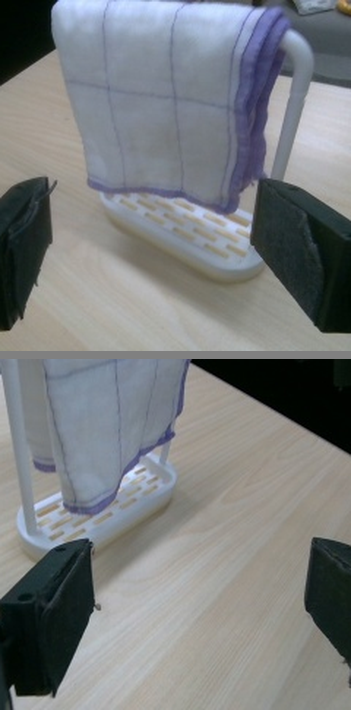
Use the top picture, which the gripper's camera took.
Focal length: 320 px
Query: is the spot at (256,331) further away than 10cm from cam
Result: Yes
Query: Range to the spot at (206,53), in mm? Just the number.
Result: 151
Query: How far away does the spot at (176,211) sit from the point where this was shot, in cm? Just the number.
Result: 30.5
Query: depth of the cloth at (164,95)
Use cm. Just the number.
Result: 17.9
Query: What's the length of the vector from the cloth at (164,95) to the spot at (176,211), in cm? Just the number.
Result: 14.8
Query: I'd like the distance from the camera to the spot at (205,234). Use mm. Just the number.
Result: 287
